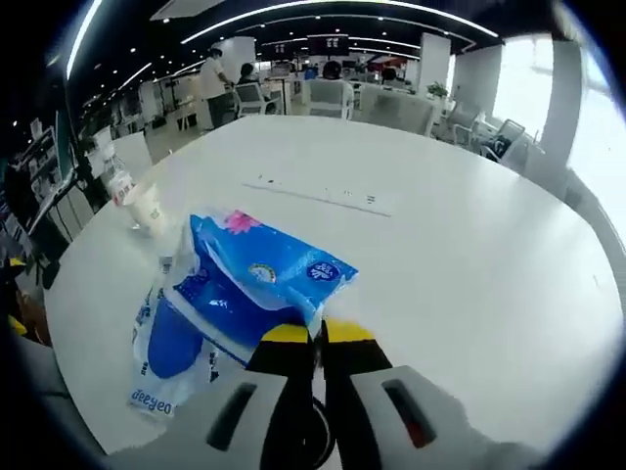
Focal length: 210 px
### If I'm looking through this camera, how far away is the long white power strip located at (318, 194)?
38.4 centimetres

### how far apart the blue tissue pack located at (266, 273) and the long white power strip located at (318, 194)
28.9 centimetres

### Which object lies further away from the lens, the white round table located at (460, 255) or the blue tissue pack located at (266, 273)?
the white round table

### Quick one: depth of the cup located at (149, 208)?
26.0 centimetres

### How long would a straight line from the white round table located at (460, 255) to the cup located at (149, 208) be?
51.7 centimetres

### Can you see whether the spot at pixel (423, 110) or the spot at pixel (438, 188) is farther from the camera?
the spot at pixel (423, 110)

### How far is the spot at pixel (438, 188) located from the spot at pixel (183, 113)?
574.5 centimetres

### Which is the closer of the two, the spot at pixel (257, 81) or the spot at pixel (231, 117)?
the spot at pixel (257, 81)

